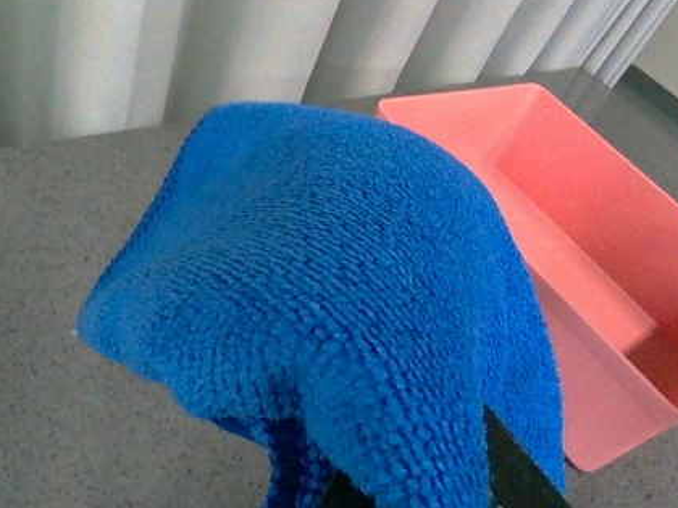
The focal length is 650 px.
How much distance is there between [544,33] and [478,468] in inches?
41.72

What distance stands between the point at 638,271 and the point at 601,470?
0.825 ft

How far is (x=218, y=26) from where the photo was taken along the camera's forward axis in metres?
0.594

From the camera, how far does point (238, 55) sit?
61.8cm

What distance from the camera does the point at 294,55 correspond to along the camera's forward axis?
644 mm

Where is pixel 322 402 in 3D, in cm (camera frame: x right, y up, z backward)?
(-0.2, -1.7, -7.4)

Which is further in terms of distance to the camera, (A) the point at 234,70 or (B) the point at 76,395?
(A) the point at 234,70

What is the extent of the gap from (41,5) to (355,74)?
371mm

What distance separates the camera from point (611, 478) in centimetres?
48.0

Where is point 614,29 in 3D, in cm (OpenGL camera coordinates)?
(49.4, 40.2, -114.7)

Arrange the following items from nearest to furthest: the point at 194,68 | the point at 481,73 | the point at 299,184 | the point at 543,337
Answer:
the point at 299,184
the point at 543,337
the point at 194,68
the point at 481,73

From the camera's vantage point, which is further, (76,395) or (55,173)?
(55,173)

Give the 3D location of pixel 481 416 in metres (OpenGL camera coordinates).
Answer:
(0.018, -0.020, -0.078)

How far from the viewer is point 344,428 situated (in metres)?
0.071

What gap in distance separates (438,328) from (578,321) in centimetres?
37.0

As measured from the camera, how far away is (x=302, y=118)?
151 mm

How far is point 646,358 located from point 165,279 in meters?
0.616

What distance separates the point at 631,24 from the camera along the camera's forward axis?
115.6 cm

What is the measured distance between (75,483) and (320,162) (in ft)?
0.978

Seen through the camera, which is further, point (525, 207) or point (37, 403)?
point (525, 207)

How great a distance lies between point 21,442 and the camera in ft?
1.151

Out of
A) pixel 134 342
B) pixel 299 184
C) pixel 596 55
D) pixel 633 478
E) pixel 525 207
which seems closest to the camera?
pixel 134 342

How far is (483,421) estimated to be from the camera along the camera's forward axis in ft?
0.255
